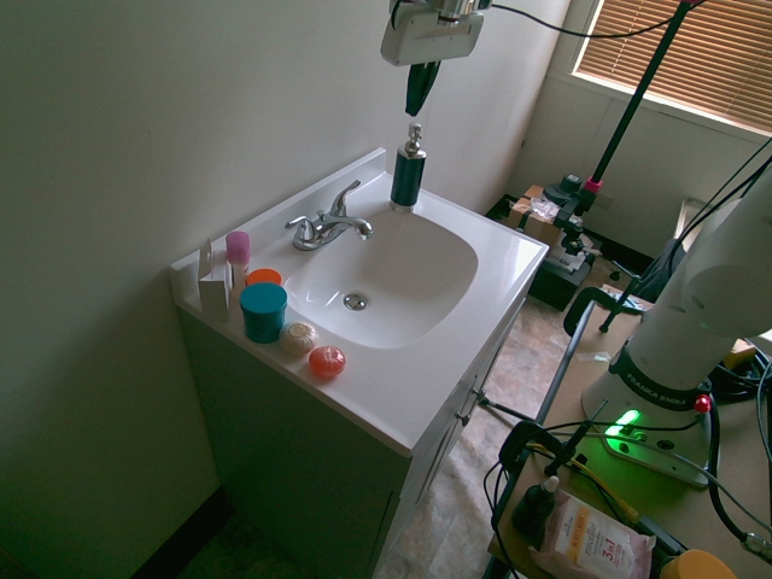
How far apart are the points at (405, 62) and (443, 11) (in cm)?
8.7
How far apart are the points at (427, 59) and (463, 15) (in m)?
0.083
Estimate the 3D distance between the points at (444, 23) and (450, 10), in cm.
2.5
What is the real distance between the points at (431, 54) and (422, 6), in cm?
7.6
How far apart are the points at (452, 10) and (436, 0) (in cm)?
2.9
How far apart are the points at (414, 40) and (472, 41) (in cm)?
15.1
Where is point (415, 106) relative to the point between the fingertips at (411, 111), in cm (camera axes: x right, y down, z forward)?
0.5, -0.1, -2.1
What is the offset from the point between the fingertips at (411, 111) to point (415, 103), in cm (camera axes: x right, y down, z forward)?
0.5, -0.5, -2.6
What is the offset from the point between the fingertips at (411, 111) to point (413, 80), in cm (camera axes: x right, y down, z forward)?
-0.1, -3.5, -4.9
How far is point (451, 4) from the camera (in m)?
0.700
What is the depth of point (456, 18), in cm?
73.4
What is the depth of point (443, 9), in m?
0.704
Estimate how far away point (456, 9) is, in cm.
70.7
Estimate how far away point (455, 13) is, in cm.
71.1
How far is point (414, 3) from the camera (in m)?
0.694
